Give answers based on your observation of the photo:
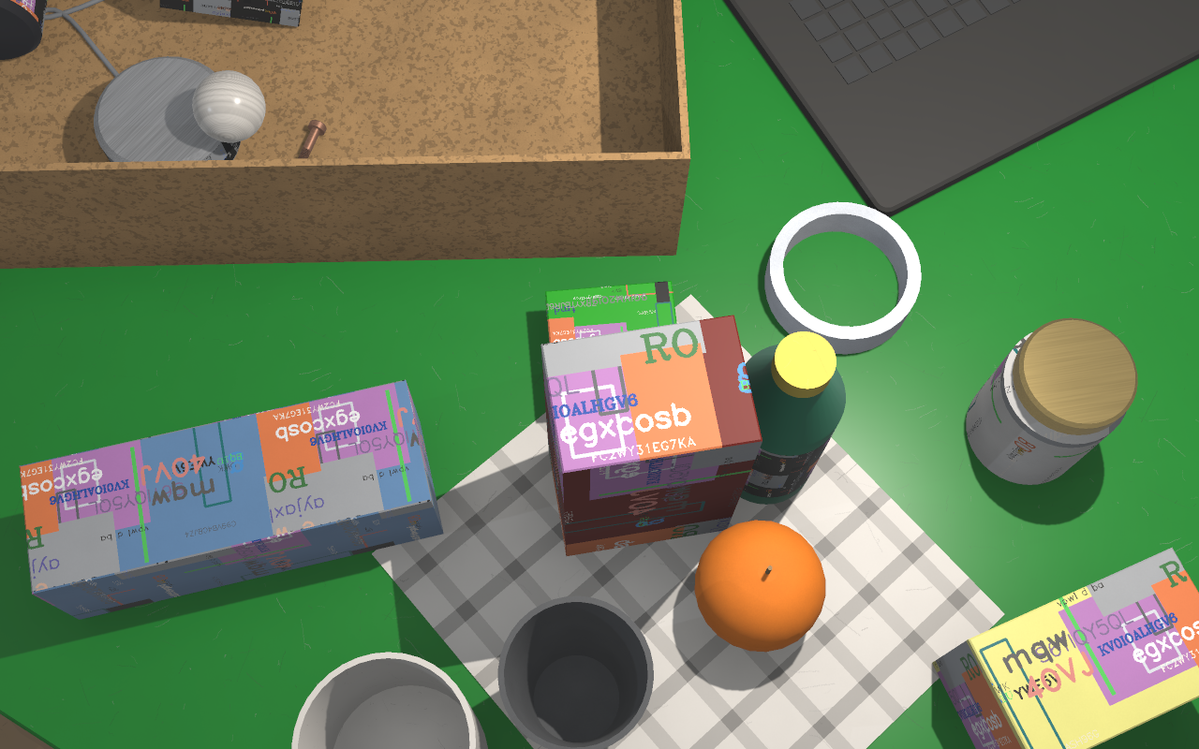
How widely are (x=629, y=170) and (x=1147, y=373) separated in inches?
13.65

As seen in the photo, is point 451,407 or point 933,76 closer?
point 451,407

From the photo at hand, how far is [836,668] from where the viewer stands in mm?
757

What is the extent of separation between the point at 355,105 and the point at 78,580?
35.5 centimetres

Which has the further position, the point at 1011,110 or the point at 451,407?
the point at 1011,110

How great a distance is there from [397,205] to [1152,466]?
473 millimetres

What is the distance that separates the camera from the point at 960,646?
0.703 meters

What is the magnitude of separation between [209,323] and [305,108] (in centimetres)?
15.9

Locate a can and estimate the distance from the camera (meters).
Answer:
(155, 114), 0.834 meters

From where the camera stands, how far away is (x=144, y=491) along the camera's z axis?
715 millimetres

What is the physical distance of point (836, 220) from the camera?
0.843 m

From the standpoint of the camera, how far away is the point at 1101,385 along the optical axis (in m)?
0.711

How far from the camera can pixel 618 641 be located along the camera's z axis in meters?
0.701

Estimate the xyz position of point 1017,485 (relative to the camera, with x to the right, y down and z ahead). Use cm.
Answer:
(24.8, 6.6, 79.8)

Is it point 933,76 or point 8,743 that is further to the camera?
point 8,743

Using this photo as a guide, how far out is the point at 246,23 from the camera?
90.4cm

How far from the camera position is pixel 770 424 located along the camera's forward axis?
26.85 inches

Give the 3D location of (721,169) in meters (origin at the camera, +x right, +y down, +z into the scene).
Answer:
(0.079, -0.132, 0.872)

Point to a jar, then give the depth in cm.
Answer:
[1051, 401], 70.7 cm
